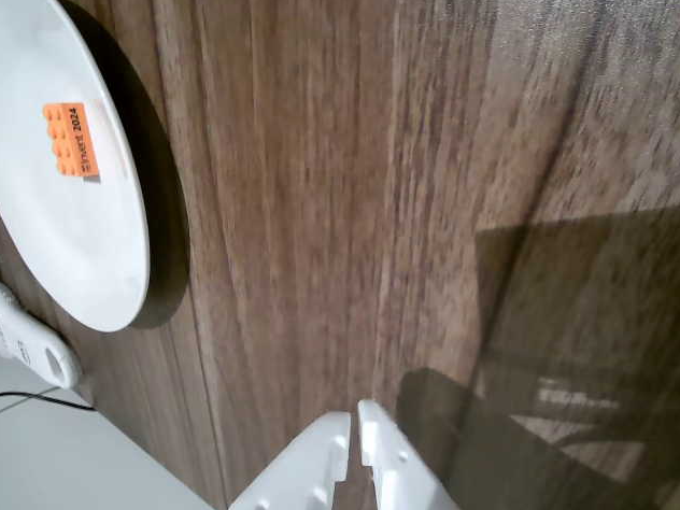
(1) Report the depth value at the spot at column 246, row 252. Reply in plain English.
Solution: The depth is 15.8 cm.
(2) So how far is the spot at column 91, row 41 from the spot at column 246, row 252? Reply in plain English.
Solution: They're about 12.4 cm apart.
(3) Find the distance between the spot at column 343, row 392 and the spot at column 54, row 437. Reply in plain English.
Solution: Close to 30.8 cm.
